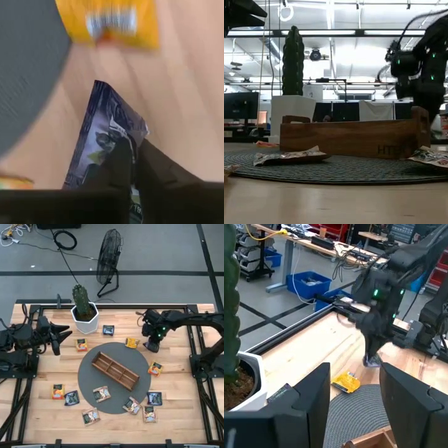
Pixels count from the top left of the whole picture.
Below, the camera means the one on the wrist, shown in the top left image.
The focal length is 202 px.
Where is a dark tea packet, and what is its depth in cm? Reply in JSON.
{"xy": [104, 140], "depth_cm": 10.9}
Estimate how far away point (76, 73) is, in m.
0.146
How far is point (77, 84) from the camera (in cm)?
14.7
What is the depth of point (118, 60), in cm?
14.0
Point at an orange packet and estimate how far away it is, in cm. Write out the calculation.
Pixel: (109, 22)
Edges: (64, 25), (157, 25)
Span in the image = 157 - 64 = 93 px
Real span ≈ 6.1 cm
Depth = focal length * real span / span in the image = 202 * 6.1 / 93 = 13.2 cm
